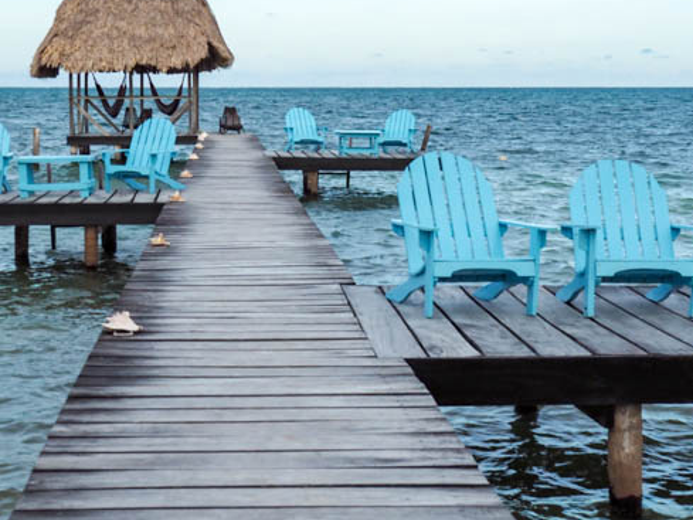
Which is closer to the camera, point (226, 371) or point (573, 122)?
point (226, 371)

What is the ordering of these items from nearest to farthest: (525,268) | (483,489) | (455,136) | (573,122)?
(483,489), (525,268), (455,136), (573,122)

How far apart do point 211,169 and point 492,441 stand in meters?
9.93

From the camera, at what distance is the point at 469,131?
55071 mm

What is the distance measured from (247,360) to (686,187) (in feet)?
76.3

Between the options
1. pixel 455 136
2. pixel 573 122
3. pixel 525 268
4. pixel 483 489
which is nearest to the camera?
pixel 483 489

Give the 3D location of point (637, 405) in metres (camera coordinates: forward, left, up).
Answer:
(5.33, -1.33, -0.67)

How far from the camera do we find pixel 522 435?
284 inches

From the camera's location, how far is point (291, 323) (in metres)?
6.07

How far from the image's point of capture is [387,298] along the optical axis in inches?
259

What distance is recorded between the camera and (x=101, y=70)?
2315cm

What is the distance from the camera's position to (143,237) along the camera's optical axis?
1693 cm

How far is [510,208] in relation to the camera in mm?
21640

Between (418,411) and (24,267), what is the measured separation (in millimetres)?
9952

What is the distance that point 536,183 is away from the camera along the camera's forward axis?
2738 centimetres

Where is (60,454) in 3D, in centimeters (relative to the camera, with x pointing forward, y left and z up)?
(388, 96, -65)

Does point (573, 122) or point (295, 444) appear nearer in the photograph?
point (295, 444)

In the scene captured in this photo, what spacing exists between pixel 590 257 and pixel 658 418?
78.2 inches

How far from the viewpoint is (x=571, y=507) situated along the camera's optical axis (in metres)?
5.90

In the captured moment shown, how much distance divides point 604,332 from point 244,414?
2128mm

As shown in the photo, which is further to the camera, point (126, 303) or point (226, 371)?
point (126, 303)

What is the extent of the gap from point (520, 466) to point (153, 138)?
26.6ft

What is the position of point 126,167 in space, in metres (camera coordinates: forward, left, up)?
(13.27, 2.52, 1.06)
